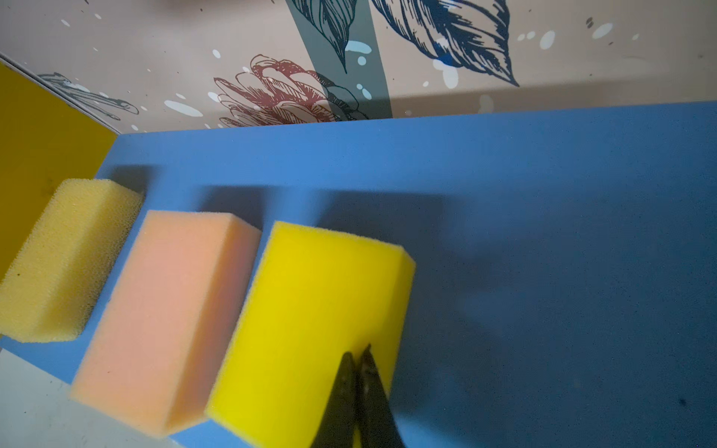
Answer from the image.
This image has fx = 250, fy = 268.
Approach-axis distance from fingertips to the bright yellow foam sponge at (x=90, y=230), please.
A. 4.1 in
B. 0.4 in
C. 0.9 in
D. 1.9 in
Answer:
A. 4.1 in
